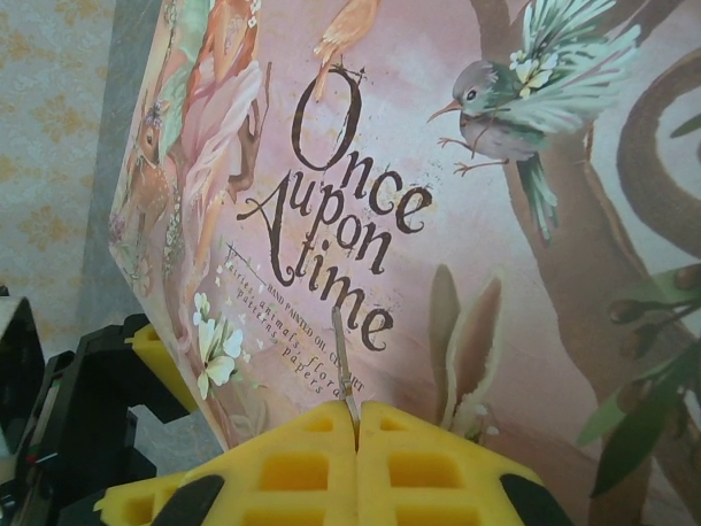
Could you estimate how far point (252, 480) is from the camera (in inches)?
2.55

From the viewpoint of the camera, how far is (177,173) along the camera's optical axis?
7.08 inches

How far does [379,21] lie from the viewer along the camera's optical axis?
10.5cm

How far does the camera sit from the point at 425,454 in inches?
2.82

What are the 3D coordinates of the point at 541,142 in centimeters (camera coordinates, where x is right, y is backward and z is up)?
(3.3, -7.6, 2.1)

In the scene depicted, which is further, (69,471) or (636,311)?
(69,471)

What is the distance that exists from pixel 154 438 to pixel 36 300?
340 millimetres

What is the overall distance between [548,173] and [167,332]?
15.7 centimetres

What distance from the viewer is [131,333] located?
221mm

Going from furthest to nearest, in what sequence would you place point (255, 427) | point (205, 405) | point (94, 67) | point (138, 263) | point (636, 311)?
point (94, 67) > point (138, 263) > point (205, 405) > point (255, 427) > point (636, 311)

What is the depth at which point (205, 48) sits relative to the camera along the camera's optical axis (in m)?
0.165

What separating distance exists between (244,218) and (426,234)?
0.073m

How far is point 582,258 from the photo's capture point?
0.071 meters

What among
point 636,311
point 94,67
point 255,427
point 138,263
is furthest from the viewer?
point 94,67

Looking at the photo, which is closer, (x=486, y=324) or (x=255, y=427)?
(x=486, y=324)

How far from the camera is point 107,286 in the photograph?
0.505m

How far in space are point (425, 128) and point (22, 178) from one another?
632 millimetres

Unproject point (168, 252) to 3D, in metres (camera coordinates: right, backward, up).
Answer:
(-0.074, -0.184, 0.004)

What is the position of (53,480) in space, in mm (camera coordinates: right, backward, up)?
(-114, -175, -84)

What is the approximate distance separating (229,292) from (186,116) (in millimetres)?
74

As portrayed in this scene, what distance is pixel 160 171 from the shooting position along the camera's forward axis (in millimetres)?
191

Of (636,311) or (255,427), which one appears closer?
(636,311)

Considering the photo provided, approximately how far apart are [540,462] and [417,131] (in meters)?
0.068
